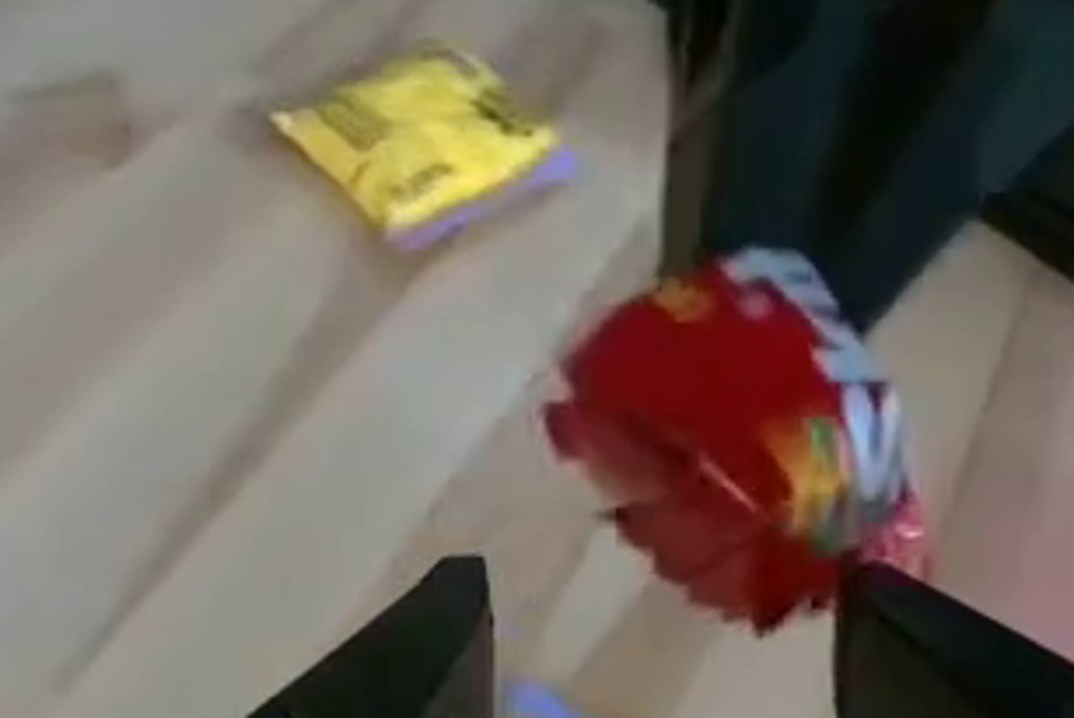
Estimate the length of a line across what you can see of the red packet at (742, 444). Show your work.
Real size ≈ 3.3 cm
Edge pixels: (643, 295), (835, 584)
Apparent size = √((835 - 643)² + (584 - 295)²) = 347 px
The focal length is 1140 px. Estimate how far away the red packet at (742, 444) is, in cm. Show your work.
Depth = focal length × real size / apparent size = 1140 × 3.3 / 347 = 10.8 cm
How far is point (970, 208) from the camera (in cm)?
11.9
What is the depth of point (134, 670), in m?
0.27
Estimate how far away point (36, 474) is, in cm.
28.2
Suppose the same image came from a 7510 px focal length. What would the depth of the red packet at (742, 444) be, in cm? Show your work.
Depth = focal length × real size / apparent size = 7510 × 3.3 / 347 = 71.4 cm
